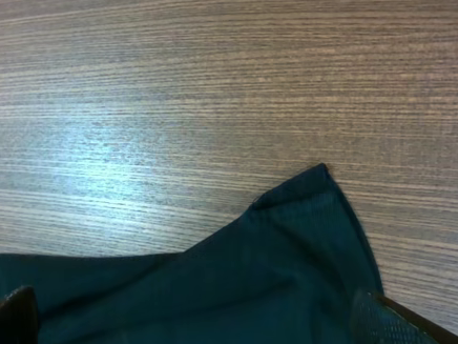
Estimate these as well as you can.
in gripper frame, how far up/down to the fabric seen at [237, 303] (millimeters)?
75 millimeters down
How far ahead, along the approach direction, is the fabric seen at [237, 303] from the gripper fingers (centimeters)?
approximately 8 centimeters
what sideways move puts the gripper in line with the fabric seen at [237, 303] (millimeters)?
20 millimeters to the right
